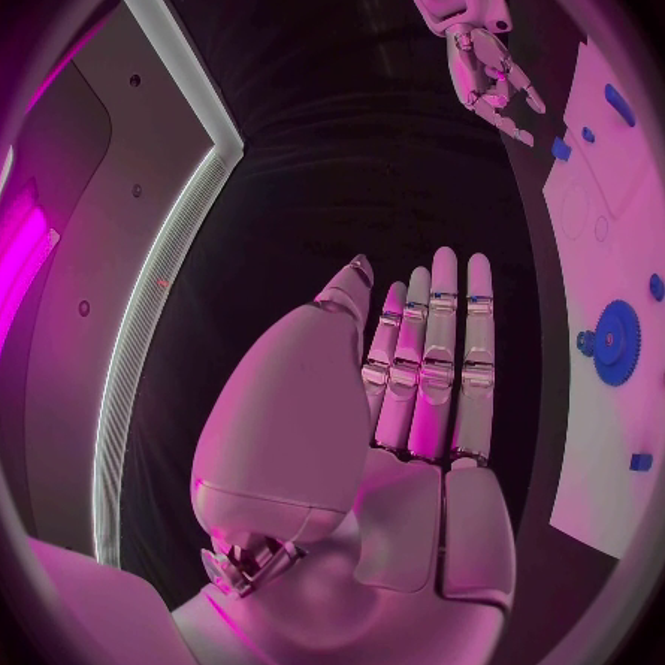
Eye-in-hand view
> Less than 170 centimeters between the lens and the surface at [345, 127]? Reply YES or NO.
YES
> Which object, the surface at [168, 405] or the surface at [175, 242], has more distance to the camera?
the surface at [175, 242]
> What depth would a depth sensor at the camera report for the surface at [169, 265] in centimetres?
106.5 centimeters
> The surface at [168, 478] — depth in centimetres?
73.4 centimeters
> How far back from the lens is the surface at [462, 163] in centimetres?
68.8 centimeters
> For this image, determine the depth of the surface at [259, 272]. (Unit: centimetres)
86.0 centimeters
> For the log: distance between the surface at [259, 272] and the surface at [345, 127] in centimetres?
81.2 centimeters
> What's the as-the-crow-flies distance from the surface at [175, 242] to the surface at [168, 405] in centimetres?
82.6 centimeters
